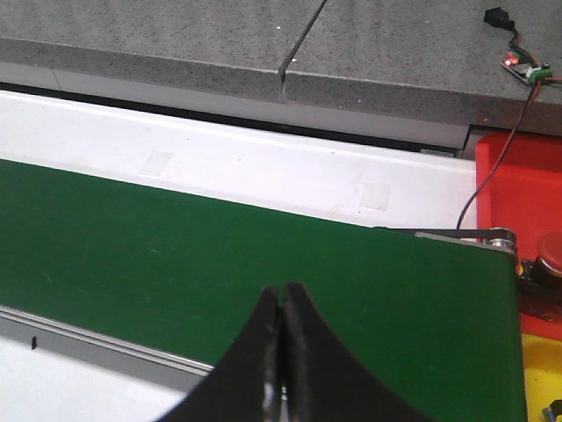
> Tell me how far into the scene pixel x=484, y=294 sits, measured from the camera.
Estimated at 32.0 centimeters.
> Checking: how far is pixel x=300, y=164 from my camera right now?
Looks like 53.7 centimeters.
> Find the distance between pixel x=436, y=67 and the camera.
Roughly 49.7 centimeters.
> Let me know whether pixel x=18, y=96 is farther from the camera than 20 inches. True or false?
True.
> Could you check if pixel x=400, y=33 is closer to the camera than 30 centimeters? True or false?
False.
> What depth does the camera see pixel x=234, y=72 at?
About 52.6 centimeters.
